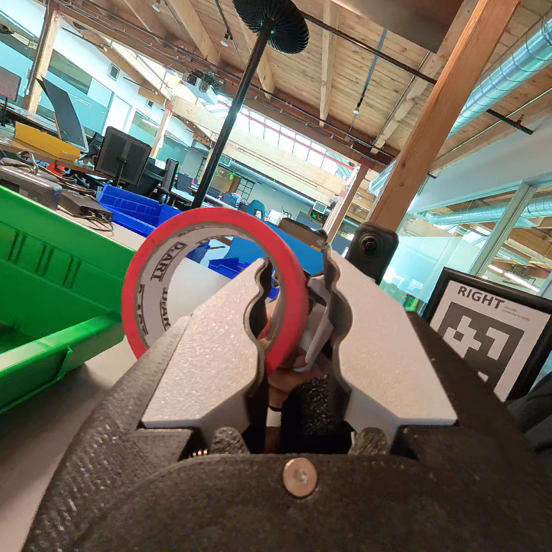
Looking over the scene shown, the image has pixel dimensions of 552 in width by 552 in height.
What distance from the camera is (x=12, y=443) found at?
0.168 meters

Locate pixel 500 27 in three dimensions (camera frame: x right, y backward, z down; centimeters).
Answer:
(119.5, -144.7, -130.4)

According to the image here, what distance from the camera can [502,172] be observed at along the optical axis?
2946mm

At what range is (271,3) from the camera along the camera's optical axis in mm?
1327

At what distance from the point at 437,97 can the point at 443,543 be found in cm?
201.0

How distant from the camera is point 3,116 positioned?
412.3cm

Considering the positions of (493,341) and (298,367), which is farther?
(493,341)

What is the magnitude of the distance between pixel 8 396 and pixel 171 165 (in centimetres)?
299.3

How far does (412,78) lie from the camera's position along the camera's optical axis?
3.533m

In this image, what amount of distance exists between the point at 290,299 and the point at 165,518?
0.302 feet

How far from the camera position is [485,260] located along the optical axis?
2760 millimetres

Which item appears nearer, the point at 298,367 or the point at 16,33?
the point at 298,367

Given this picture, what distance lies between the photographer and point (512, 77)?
1877 mm

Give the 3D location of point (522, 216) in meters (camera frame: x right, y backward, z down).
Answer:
(2.802, -2.990, -0.660)

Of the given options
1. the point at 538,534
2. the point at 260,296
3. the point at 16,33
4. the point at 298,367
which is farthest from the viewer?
the point at 16,33

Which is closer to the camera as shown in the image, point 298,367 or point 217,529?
point 217,529

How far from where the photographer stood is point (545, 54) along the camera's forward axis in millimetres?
1598

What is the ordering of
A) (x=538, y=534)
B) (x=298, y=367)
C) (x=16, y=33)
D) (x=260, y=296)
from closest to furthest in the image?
(x=538, y=534) < (x=260, y=296) < (x=298, y=367) < (x=16, y=33)

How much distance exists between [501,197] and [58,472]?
445.2 cm

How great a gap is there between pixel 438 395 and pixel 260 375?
4.4cm

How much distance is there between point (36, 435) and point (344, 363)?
0.202 meters

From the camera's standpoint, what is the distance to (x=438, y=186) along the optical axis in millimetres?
4454

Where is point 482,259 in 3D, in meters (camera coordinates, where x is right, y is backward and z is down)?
(2.178, -2.779, -0.162)
